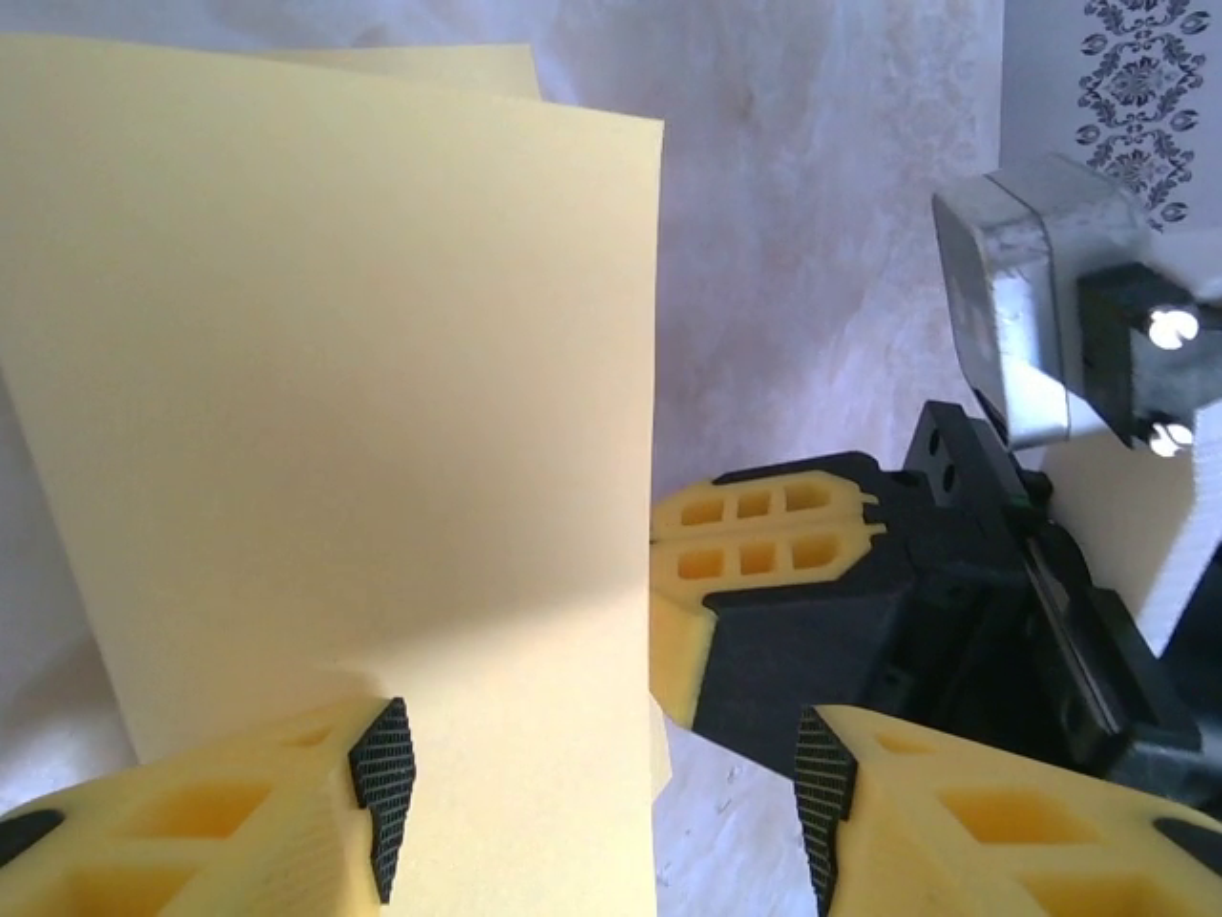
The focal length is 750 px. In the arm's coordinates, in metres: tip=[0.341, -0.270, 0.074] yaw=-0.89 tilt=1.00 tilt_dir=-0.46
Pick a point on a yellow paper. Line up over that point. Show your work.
Yellow paper: at (482, 67)
Where the gripper would land: (331, 647)
Error right in the picture ≈ 0.033 m
Error up in the picture ≈ 0.104 m
Picture right, in the arm's axes = (cos(yaw), sin(yaw)) = (cos(-0.89), sin(-0.89)) = (0.629, -0.777)
Picture up, in the arm's axes = (-sin(yaw), cos(yaw)) = (0.777, 0.629)
Move = error right × picture right + error up × picture up = 0.033 × (0.629, -0.777) + 0.104 × (0.777, 0.629) = (0.102, 0.040) m
New position = tip + move = (0.341, -0.270) + (0.102, 0.040) = (0.443, -0.230) m
Length of the move = √(0.102² + 0.040²) = 0.110 m
Lined up already (within 0.02 m)? 0.110 ≥ 0.02, so no
